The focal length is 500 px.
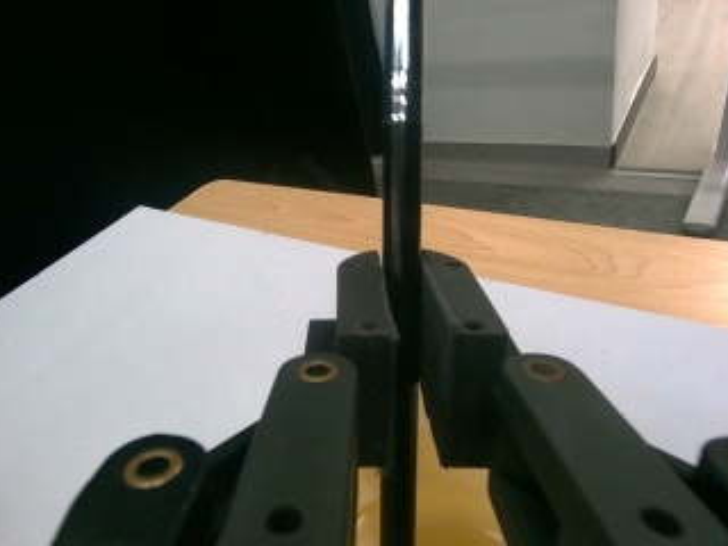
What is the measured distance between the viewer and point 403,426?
0.092 meters

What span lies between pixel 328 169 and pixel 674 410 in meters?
1.205

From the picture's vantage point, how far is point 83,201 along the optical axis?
2.845 feet

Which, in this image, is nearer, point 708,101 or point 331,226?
point 331,226

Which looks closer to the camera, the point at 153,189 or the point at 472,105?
the point at 153,189

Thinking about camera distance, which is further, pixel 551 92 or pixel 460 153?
pixel 460 153

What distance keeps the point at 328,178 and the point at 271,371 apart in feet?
3.676

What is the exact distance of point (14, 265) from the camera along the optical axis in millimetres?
788

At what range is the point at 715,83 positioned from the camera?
182.9 centimetres

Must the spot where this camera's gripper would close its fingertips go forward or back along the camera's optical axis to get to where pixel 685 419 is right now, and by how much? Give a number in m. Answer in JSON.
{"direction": "forward", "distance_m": 0.095}

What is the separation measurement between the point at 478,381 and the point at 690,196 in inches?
62.92

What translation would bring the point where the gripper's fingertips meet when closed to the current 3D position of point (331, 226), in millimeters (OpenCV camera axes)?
(-36, -48, 328)

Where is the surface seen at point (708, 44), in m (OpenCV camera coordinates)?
(1.457, -0.968, 2.104)

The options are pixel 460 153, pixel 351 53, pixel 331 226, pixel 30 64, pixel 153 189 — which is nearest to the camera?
pixel 331 226

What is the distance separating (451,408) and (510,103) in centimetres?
167.3

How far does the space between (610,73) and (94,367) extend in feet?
4.938

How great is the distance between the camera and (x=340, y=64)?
1173 millimetres

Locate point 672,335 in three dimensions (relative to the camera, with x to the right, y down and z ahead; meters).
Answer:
(0.150, 0.030, 0.242)

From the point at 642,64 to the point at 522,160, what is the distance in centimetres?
54.2

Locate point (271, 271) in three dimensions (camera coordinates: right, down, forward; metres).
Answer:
(-0.069, -0.001, 0.369)

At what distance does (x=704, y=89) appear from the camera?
5.932 feet

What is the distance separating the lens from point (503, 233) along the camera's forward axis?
373 mm

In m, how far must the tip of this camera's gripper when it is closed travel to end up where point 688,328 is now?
0.202

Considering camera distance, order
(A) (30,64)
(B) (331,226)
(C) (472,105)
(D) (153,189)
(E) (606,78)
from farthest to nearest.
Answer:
(C) (472,105)
(E) (606,78)
(D) (153,189)
(A) (30,64)
(B) (331,226)

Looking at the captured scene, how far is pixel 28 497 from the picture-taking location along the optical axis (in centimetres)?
25.6

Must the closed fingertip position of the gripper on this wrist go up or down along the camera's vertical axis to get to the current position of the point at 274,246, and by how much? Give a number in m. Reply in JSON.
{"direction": "up", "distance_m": 0.027}

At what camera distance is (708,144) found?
5.005 feet
